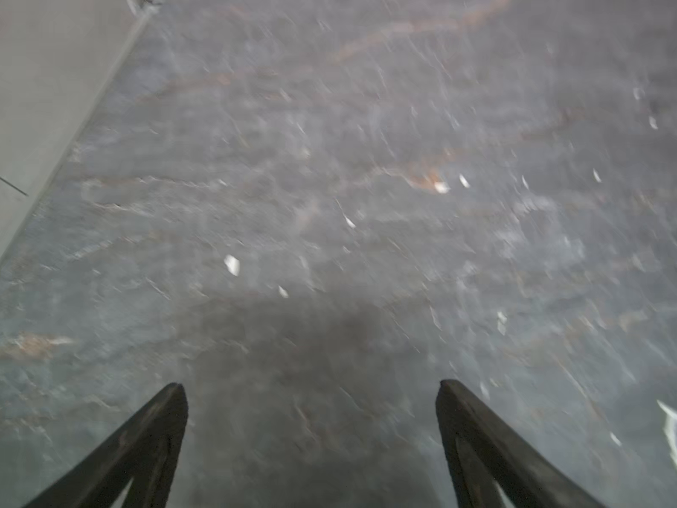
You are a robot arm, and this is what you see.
Operator: Taking the spot at [180, 366] as the closer one, how much farther is the spot at [577, 15]? Give it in centimetres. Leave out the unit.
Robot: 10.0
Operator: Could you check if the spot at [373, 200] is closer to the camera than 13 centimeters? (Y/N)
Robot: N
Operator: Depth of the spot at [405, 173] from the viewer? Give it in centimetres. Leave out the unit.
Robot: 17.9
Operator: Give the 3D distance separating the spot at [405, 173] and the spot at [21, 61]. Give it in centimetres. Leave out the unit.
Robot: 33.9
Operator: Taking the spot at [291, 477] as the reference, how far behind it is the spot at [308, 188] in depth? Give it in centimetres. Leave out the unit.
Robot: 5.6
Operator: Straight-line distance, the spot at [373, 200] to the spot at [291, 477]? Give it in centimetres. Leave out the unit.
Robot: 13.3
Operator: Report the depth value at the spot at [21, 61]. Give it in centimetres. Leave out the unit.
Robot: 21.8
